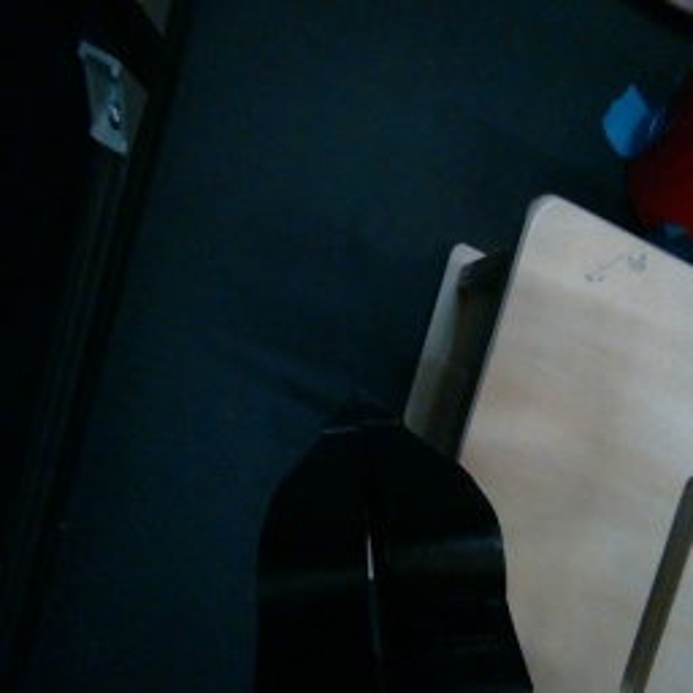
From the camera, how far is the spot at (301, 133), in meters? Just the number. 0.32
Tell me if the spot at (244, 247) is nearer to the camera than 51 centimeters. Yes.
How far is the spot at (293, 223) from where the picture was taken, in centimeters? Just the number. 32
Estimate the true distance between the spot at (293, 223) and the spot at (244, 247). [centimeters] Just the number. 4
